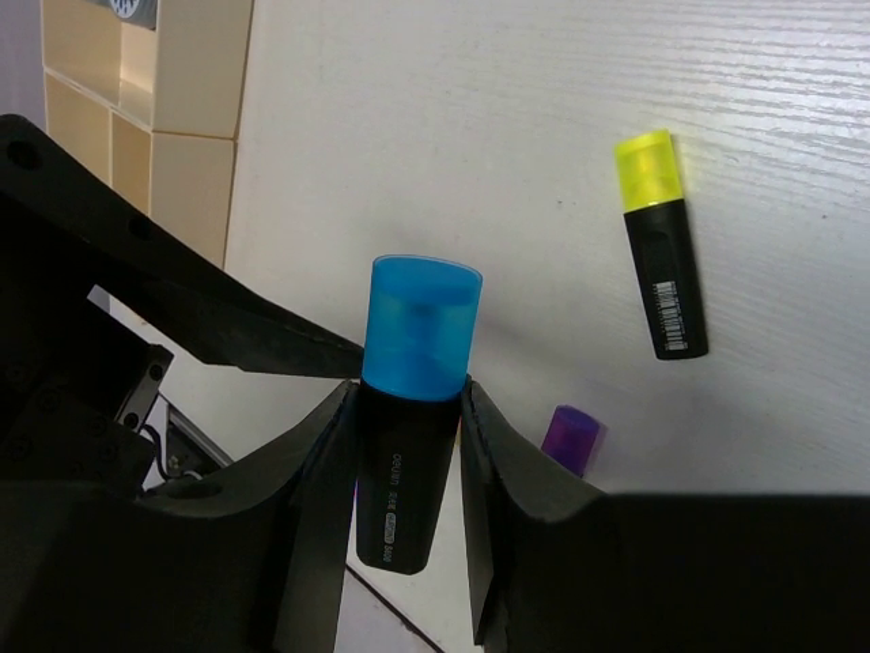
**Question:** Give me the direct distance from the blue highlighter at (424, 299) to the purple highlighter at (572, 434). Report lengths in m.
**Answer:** 0.19

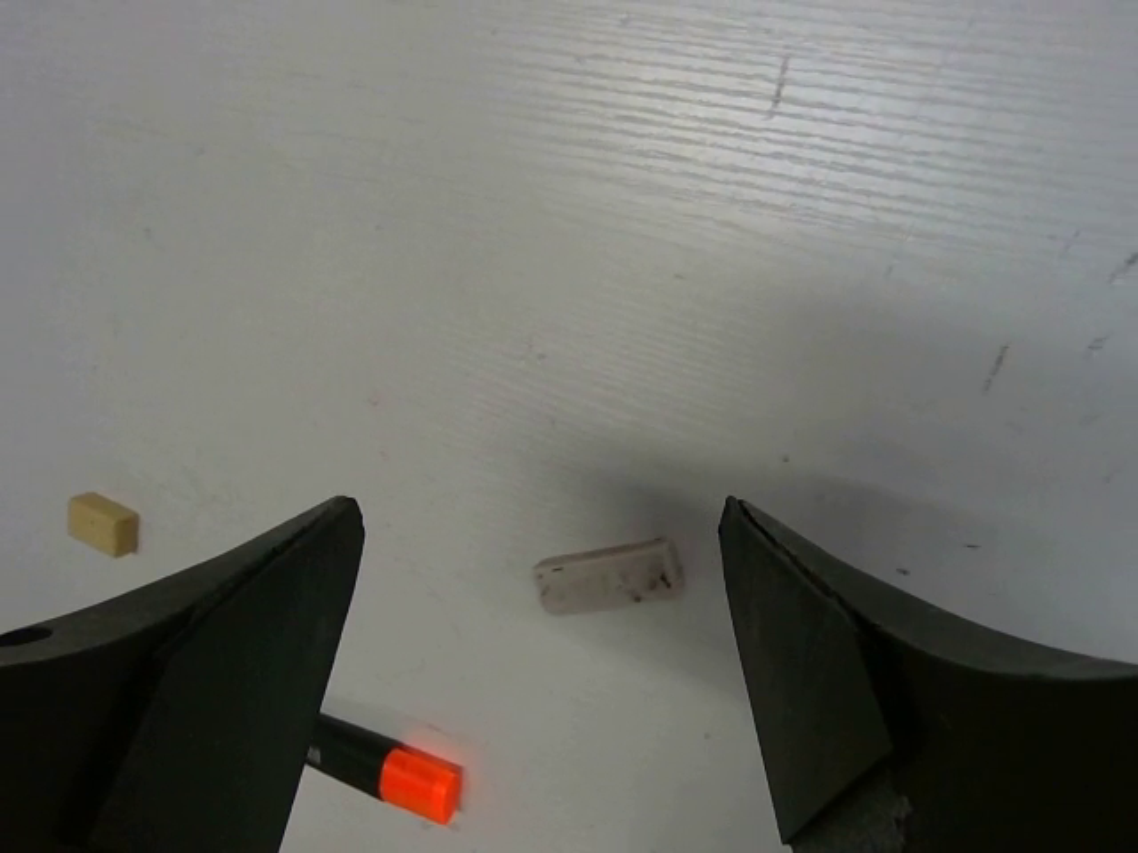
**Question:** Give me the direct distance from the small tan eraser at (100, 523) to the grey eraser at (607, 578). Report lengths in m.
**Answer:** 0.26

